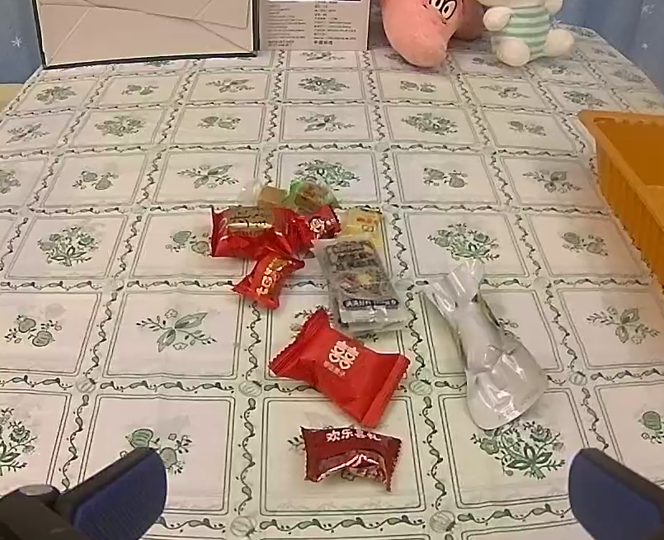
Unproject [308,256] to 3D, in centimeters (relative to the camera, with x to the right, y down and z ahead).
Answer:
(-1.7, -1.0, 44.6)

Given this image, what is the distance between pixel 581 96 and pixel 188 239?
487 millimetres

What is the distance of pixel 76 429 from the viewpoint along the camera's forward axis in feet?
1.083

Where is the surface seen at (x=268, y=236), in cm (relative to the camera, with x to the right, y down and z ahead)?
(-4.4, -2.3, 42.6)

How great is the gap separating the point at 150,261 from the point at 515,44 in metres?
0.507

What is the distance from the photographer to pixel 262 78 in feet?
2.167

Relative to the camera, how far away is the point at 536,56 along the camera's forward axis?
2.363 ft

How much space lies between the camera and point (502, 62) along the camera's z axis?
73.2cm

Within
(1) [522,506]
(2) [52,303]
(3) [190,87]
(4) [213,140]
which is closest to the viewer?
(1) [522,506]

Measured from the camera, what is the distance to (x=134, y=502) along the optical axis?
0.386 ft

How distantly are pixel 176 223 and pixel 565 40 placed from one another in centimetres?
54.0

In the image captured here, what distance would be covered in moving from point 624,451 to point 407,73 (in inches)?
19.36

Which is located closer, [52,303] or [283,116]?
[52,303]

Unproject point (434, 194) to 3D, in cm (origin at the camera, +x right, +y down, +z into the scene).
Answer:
(8.5, -6.3, 50.8)

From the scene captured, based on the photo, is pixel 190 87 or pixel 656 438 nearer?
pixel 656 438

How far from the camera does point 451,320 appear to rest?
15.32 inches

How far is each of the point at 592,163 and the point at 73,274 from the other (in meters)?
0.473

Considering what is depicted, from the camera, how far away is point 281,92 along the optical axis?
0.637 meters

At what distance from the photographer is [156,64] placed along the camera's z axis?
692 mm

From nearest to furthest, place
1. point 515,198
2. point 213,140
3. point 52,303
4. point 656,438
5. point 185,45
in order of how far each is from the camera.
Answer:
point 656,438 < point 52,303 < point 515,198 < point 213,140 < point 185,45

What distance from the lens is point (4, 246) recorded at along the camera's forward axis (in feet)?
1.468

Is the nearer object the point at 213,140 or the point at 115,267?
the point at 115,267

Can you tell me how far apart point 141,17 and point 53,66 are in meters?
0.133
